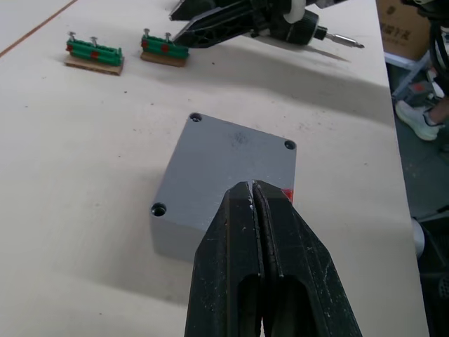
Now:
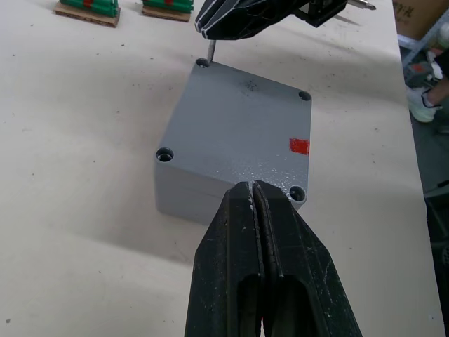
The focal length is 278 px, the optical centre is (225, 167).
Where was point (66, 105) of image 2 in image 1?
[72, 152]
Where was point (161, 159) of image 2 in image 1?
[155, 213]
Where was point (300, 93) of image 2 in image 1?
[286, 142]
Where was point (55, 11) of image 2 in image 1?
[66, 63]
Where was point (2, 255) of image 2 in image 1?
[10, 299]
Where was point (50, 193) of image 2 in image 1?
[56, 238]
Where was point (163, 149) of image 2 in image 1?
[158, 204]
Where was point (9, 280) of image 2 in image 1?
[16, 323]
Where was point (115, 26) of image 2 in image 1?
[119, 74]
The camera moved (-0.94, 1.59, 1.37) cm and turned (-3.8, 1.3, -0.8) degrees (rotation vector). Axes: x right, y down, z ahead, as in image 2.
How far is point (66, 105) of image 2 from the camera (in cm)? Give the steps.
Match in image 1: (72, 152)
Lens distortion: small
With the camera's turn undone = (72, 152) rotated by (3.8, -1.3, 0.8) degrees = (63, 131)
Disparity in y = 131 - 105 = 26 px
Pixels from centre = 131 - 167 = -36 px
Depth = (focal length × move down - pixels from centre × move ahead) / disparity = (278 × 1.59 - (-36) × 1.37) / 26 = (442.02 - (-49.32)) / 26 = 491.34 / 26 = 18.9 cm
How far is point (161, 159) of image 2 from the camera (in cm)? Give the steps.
Match in image 1: (155, 213)
Lens distortion: small
With the camera's turn undone = (155, 213) rotated by (3.8, -1.3, 0.8) degrees = (148, 193)
Disparity in y = 193 - 159 = 34 px
Pixels from centre = 193 - 167 = 26 px
Depth = (focal length × move down - pixels from centre × move ahead) / disparity = (278 × 1.59 - 26 × 1.37) / 34 = (442.02 - 35.62) / 34 = 406.4 / 34 = 12.0 cm
